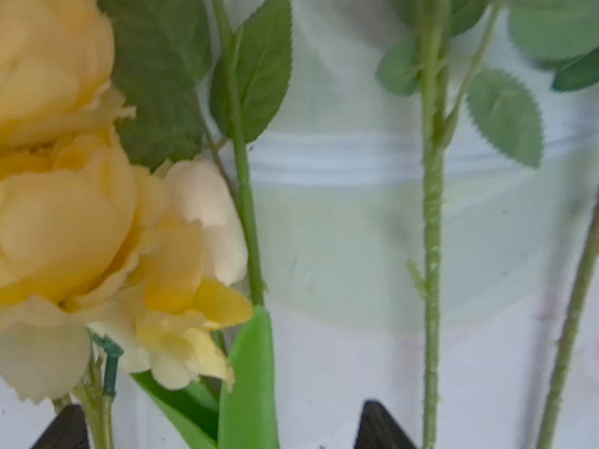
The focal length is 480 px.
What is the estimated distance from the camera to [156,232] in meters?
0.120

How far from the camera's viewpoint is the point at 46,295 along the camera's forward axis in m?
0.091

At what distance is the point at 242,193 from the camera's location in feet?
0.573

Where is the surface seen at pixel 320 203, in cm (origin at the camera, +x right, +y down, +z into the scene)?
(0.7, -0.8, 18.7)

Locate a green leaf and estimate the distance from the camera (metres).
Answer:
(250, 437), 0.175 metres

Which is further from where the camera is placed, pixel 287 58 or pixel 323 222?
pixel 323 222

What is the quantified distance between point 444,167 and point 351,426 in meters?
0.100

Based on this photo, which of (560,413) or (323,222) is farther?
(560,413)

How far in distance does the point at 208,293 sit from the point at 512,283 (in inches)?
4.93

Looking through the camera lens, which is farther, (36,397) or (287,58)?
(287,58)

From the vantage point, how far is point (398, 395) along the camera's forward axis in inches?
7.94

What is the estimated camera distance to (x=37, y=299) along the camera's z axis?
88mm

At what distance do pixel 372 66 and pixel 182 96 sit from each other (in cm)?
7.3

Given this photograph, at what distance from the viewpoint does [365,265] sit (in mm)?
193

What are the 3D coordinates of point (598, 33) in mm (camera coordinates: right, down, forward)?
(96, -59, 167)

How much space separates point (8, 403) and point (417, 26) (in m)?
0.203

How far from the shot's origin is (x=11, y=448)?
0.610 feet

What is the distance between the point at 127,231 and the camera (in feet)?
0.357
